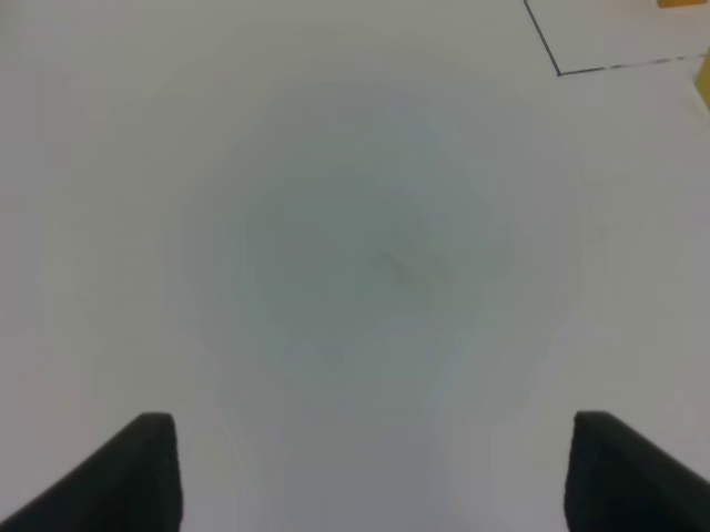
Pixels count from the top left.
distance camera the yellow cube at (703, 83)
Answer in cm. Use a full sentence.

The yellow cube at (703, 83) lies at roughly 49 cm from the camera.

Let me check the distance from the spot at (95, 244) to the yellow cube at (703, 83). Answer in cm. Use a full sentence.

As the crow flies, the spot at (95, 244) to the yellow cube at (703, 83) is 44 cm.

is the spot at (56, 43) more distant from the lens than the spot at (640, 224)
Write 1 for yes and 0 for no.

1

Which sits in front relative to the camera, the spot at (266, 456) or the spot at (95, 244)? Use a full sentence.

When the spot at (266, 456) and the spot at (95, 244) are compared by distance to the camera, the closer is the spot at (266, 456).

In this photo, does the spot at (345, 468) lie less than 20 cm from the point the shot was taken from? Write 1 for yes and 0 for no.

0

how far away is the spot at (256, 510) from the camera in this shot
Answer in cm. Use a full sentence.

Measured from the camera, the spot at (256, 510) is 35 cm away.

